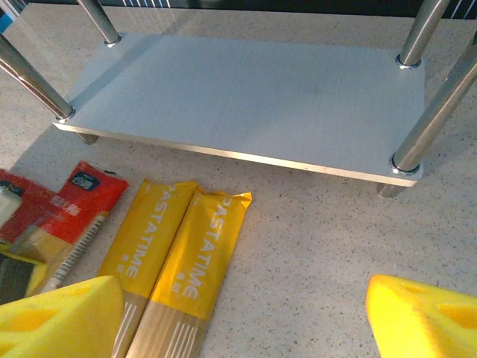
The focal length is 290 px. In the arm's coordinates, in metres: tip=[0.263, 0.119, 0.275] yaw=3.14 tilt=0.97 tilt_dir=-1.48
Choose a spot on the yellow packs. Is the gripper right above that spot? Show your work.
Yellow packs: at (175, 250)
Going straight down, the gripper lands at: (274, 326)
Gap right in the picture ≈ -0.112 m
Gap up in the picture ≈ 0.083 m
Picture right, in the arm's axes = (cos(yaw), sin(yaw)) = (cos(3.14), sin(3.14)) = (-1.000, 0.002)
Picture up, in the arm's axes = (-sin(yaw), cos(yaw)) = (-0.002, -1.000)
Move = gap right × picture right + gap up × picture up = -0.112 × (-1.000, 0.002) + 0.083 × (-0.002, -1.000) = (0.112, -0.083) m
Target = tip + move = (0.263, 0.119) + (0.112, -0.083) = (0.375, 0.036) m
Distance to move = √(0.112² + (-0.083)²) = 0.139 m
Lined up (within 0.02 m)? 0.139 ≥ 0.02, so no
